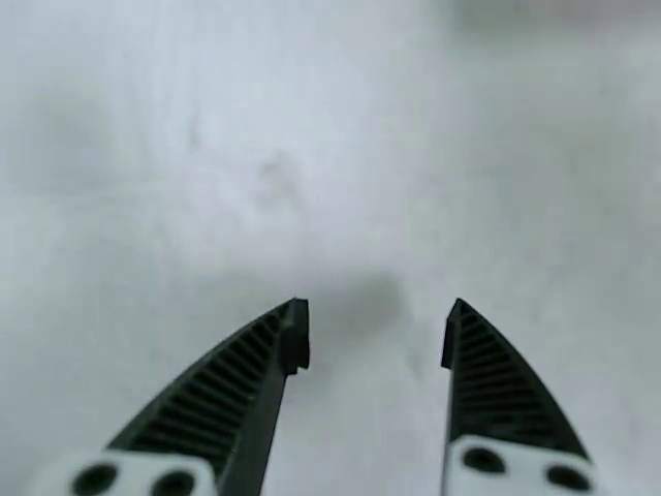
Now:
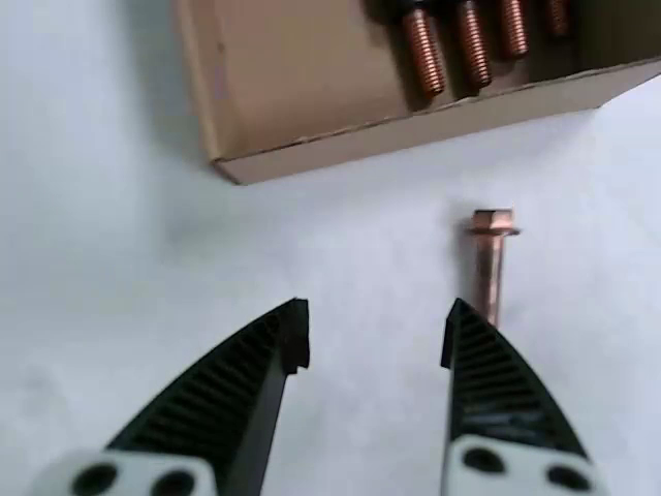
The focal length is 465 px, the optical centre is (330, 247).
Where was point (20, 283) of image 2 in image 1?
[274, 57]
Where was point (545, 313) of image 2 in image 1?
out of view
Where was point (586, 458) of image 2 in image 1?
on the gripper
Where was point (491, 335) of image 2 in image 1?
on the gripper
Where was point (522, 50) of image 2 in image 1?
out of view
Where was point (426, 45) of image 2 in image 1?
out of view
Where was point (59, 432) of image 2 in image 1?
[286, 230]
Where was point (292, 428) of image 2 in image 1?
[580, 275]
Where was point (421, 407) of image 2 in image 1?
out of view
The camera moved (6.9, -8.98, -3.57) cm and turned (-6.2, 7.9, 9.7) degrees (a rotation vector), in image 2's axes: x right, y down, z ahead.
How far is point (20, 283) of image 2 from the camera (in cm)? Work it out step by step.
Same point in image 1: (274, 57)
Lens distortion: small
Corrected for the turn = (274, 57) rotated by (6.2, -7.9, -9.7) degrees = (164, 7)
Disparity in y = 7 - 283 = -276 px
Pixels from centre = 7 - 247 = -240 px
Depth = (focal length * move down - pixels from centre * move ahead) / disparity = (465 * (-8.98) - (-240) * (-3.57)) / (-276) = (-4175.7 - 856.8) / (-276) = -5032.5 / (-276) = 18.2 cm
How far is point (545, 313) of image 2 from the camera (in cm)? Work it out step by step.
Same point in image 1: out of view, so can't triangulate
Depth: about 18.6 cm
